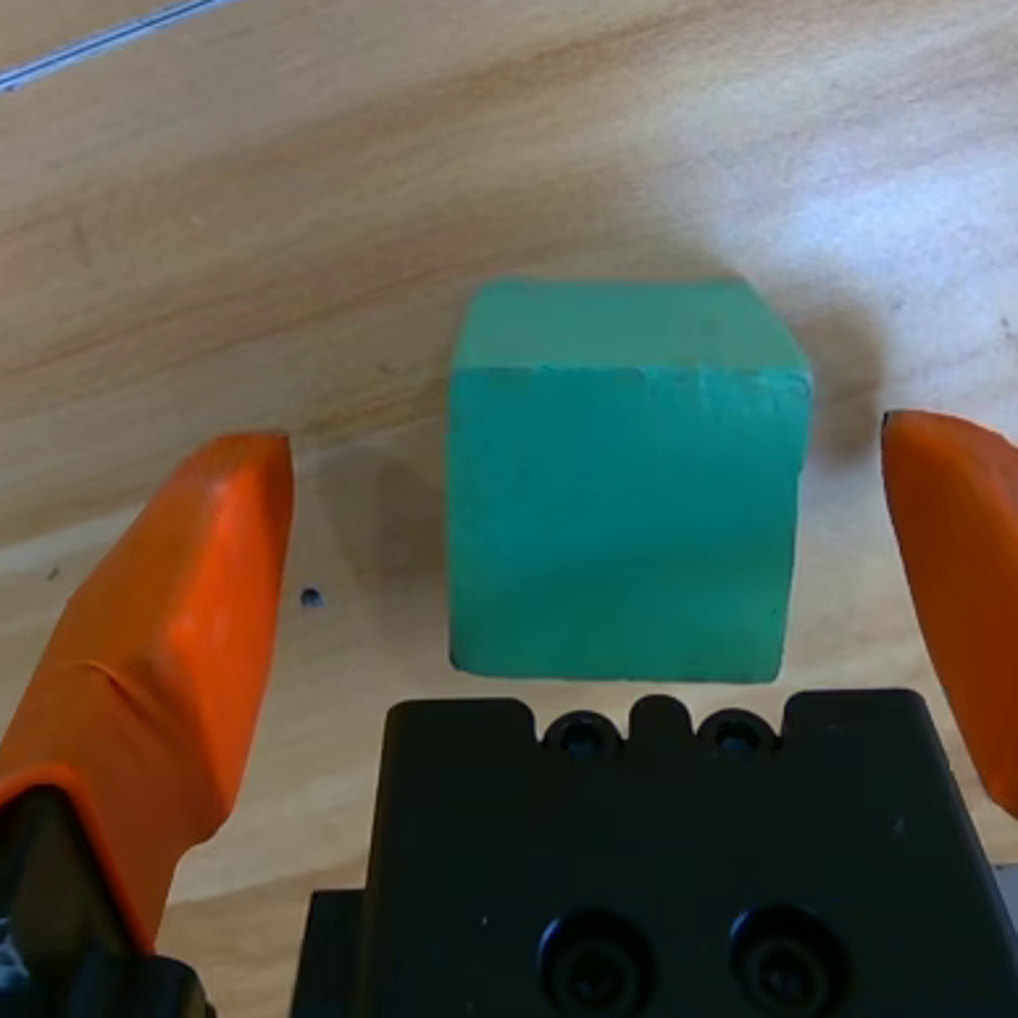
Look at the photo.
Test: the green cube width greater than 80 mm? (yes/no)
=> No
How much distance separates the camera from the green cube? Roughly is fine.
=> Roughly 117 mm
